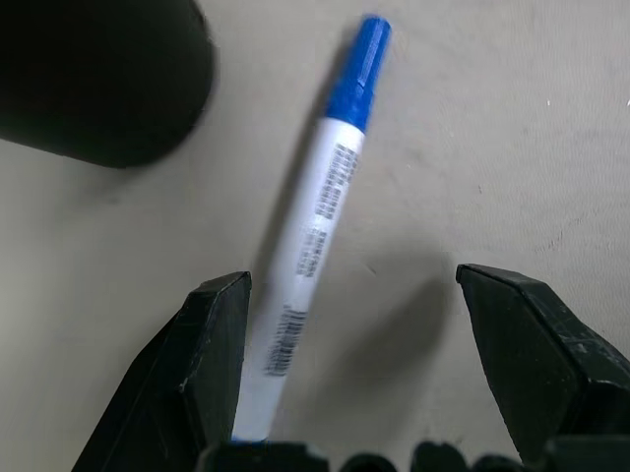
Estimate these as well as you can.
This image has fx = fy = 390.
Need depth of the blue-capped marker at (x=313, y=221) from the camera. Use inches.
4.3 in
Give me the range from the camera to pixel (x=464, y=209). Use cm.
11.4 cm
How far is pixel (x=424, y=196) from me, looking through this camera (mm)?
115 mm
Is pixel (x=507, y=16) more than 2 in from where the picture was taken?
yes
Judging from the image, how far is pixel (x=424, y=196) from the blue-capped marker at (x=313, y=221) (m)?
0.035 m
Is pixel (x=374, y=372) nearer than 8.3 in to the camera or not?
yes
